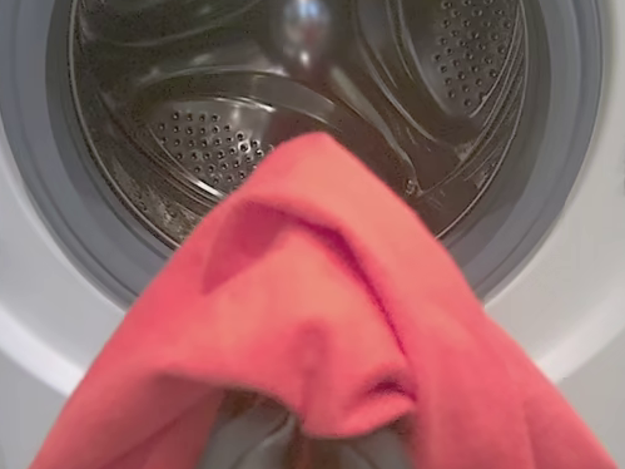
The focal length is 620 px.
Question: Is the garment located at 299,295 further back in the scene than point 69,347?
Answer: no

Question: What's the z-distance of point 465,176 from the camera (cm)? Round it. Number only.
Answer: 37

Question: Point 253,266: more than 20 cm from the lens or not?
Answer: no

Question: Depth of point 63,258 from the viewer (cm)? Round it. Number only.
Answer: 39

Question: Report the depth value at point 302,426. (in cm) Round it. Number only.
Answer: 8

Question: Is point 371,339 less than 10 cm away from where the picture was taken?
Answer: yes

